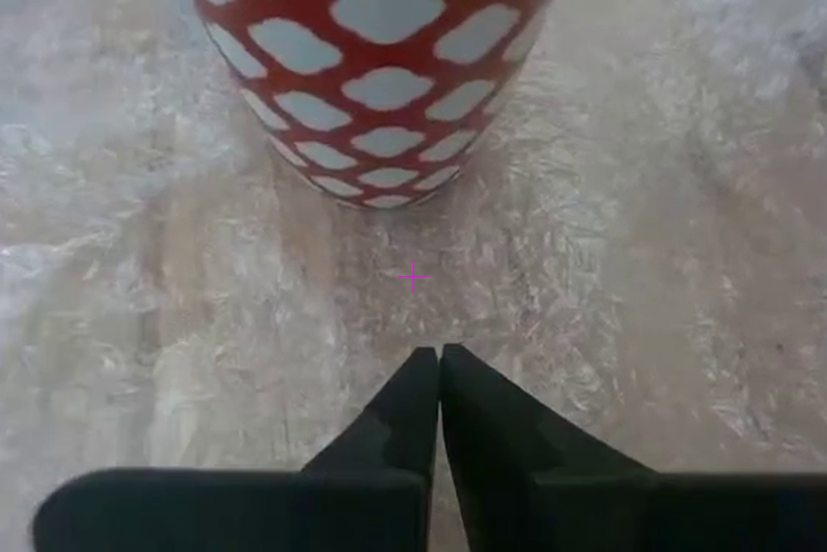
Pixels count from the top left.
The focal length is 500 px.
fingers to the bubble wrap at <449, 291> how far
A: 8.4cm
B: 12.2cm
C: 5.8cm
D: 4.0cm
D
